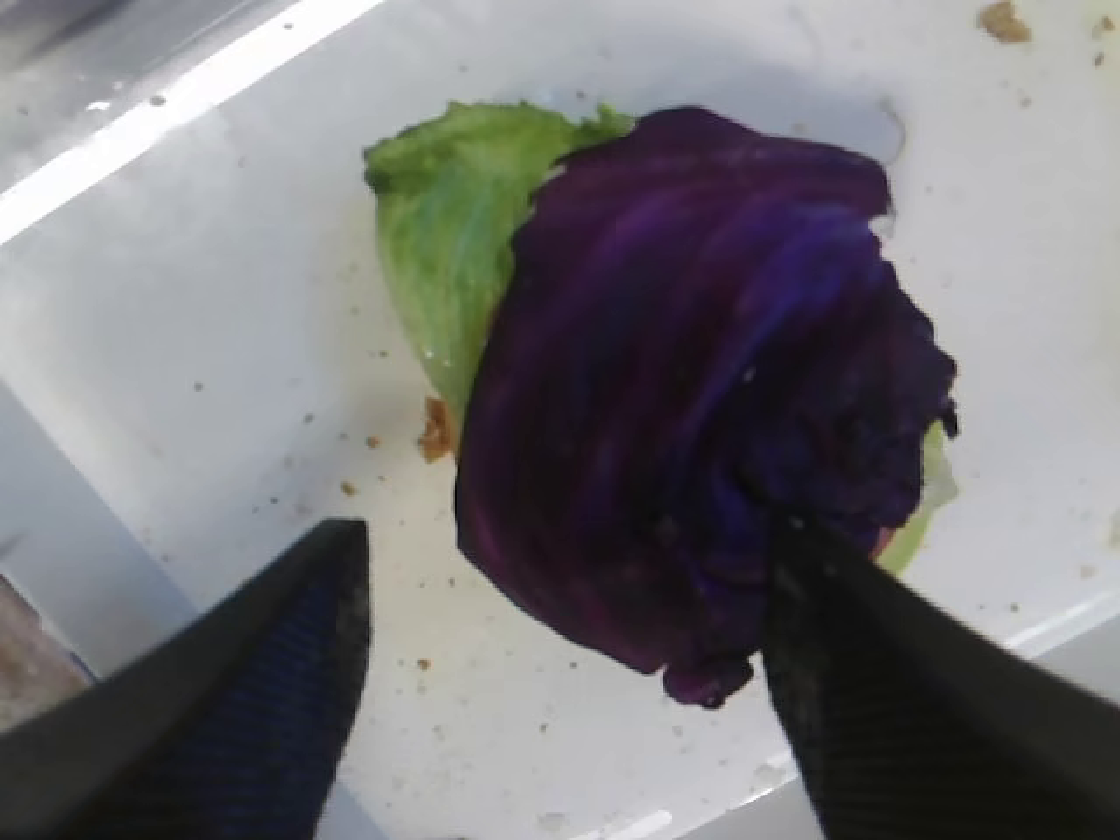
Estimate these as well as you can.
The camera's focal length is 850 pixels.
need width of the purple cabbage
Use mm.
Answer: Around 76 mm.
Report the depth value at the purple cabbage. Use mm.
Answer: Around 129 mm.
